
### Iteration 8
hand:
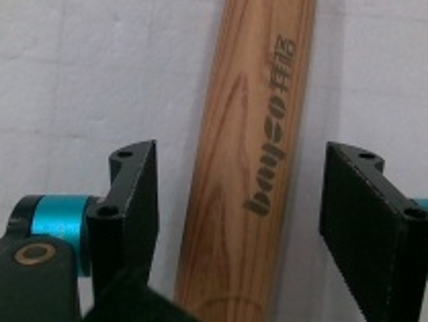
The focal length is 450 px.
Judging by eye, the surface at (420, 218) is 69 mm from the camera.
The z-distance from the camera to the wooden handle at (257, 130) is 104 mm.

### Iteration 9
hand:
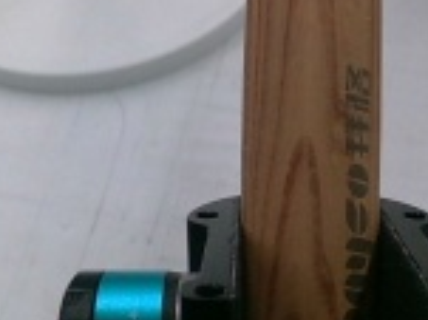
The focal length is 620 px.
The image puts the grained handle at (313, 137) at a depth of 90 mm.
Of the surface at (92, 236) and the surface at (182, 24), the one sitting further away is the surface at (182, 24).
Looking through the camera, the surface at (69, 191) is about 274 mm away.
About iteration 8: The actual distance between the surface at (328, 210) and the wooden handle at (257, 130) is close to 24 mm.

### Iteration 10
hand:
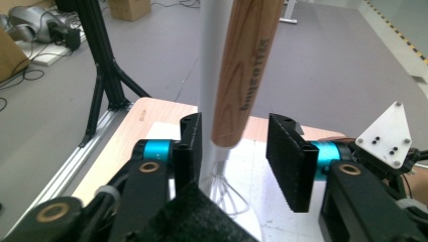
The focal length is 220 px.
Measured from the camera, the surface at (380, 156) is 264 mm away.
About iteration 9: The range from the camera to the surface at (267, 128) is 92 mm.
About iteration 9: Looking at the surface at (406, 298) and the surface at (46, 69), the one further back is the surface at (46, 69).
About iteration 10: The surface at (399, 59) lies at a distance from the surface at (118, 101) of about 2688 mm.
